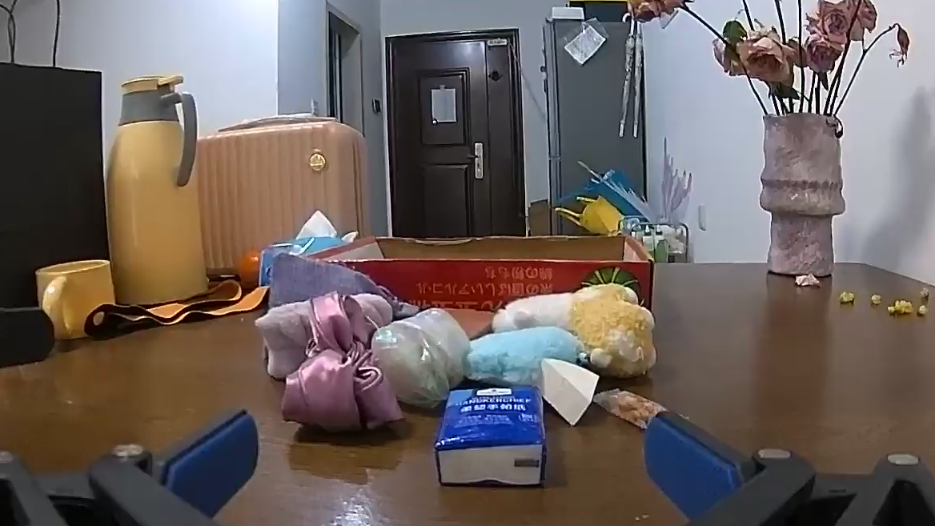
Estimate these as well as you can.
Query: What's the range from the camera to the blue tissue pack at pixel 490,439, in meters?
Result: about 0.275 meters
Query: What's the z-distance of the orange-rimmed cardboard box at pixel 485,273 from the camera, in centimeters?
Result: about 51.6 centimeters
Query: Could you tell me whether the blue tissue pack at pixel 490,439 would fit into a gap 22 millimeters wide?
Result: no
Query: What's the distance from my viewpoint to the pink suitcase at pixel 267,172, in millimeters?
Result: about 850 millimeters
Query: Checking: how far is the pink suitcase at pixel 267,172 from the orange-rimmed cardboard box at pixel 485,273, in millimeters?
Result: about 477 millimeters
